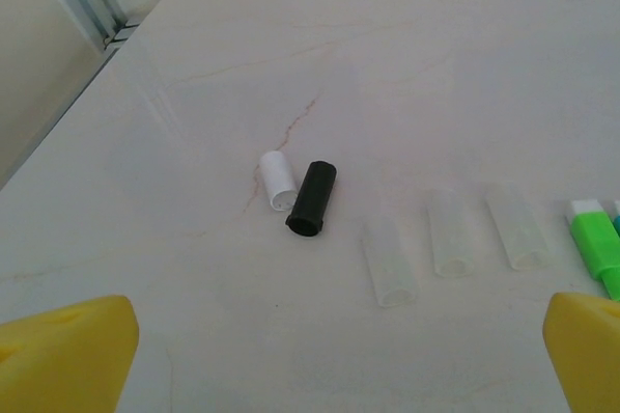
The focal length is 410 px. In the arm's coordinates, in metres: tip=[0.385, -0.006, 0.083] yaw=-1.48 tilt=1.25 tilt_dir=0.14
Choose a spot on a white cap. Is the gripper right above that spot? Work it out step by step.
White cap: pixel (276, 179)
Spot straight below the gripper: (371, 402)
Offset right in the picture ≈ -0.040 m
Offset up in the picture ≈ 0.100 m
Picture right, in the arm's axes = (cos(yaw), sin(yaw)) = (cos(-1.48), sin(-1.48)) = (0.091, -0.996)
Picture up, in the arm's axes = (-sin(yaw), cos(yaw)) = (0.996, 0.091)
Move = offset right × picture right + offset up × picture up = -0.040 × (0.091, -0.996) + 0.100 × (0.996, 0.091) = (0.096, 0.049) m
New position = tip + move = (0.385, -0.006) + (0.096, 0.049) = (0.481, 0.043) m
Length of the move = √(0.096² + 0.049²) = 0.108 m
Lined up (within 0.02 m)? 0.108 ≥ 0.02, so no
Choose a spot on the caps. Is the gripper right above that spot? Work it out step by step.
Caps: pixel (445, 231)
Spot straight below the gripper: (371, 402)
Offset right in the picture ≈ 0.038 m
Offset up in the picture ≈ 0.066 m
Picture right, in the arm's axes = (cos(yaw), sin(yaw)) = (cos(-1.48), sin(-1.48)) = (0.091, -0.996)
Picture up, in the arm's axes = (-sin(yaw), cos(yaw)) = (0.996, 0.091)
Move = offset right × picture right + offset up × picture up = 0.038 × (0.091, -0.996) + 0.066 × (0.996, 0.091) = (0.069, -0.032) m
New position = tip + move = (0.385, -0.006) + (0.069, -0.032) = (0.454, -0.038) m
Length of the move = √(0.069² + (-0.032)²) = 0.076 m
Lined up (within 0.02 m)? 0.076 ≥ 0.02, so no
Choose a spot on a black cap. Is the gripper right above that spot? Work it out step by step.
Black cap: pixel (312, 197)
Spot straight below the gripper: (371, 402)
Offset right in the picture ≈ -0.020 m
Offset up in the picture ≈ 0.084 m
Picture right, in the arm's axes = (cos(yaw), sin(yaw)) = (cos(-1.48), sin(-1.48)) = (0.091, -0.996)
Picture up, in the arm's axes = (-sin(yaw), cos(yaw)) = (0.996, 0.091)
Move = offset right × picture right + offset up × picture up = -0.020 × (0.091, -0.996) + 0.084 × (0.996, 0.091) = (0.082, 0.028) m
New position = tip + move = (0.385, -0.006) + (0.082, 0.028) = (0.467, 0.022) m
Length of the move = √(0.082² + 0.028²) = 0.087 m
Lined up (within 0.02 m)? 0.087 ≥ 0.02, so no
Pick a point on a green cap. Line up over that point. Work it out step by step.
Green cap: pixel (601, 252)
Spot straight below the gripper: (371, 402)
Offset right in the picture ≈ 0.090 m
Offset up in the picture ≈ 0.042 m
Picture right, in the arm's axes = (cos(yaw), sin(yaw)) = (cos(-1.48), sin(-1.48)) = (0.091, -0.996)
Picture up, in the arm's axes = (-sin(yaw), cos(yaw)) = (0.996, 0.091)
Move = offset right × picture right + offset up × picture up = 0.090 × (0.091, -0.996) + 0.042 × (0.996, 0.091) = (0.050, -0.086) m
New position = tip + move = (0.385, -0.006) + (0.050, -0.086) = (0.435, -0.092) m
Length of the move = √(0.050² + (-0.086)²) = 0.099 m
Lined up already (within 0.02 m)? 0.099 ≥ 0.02, so no
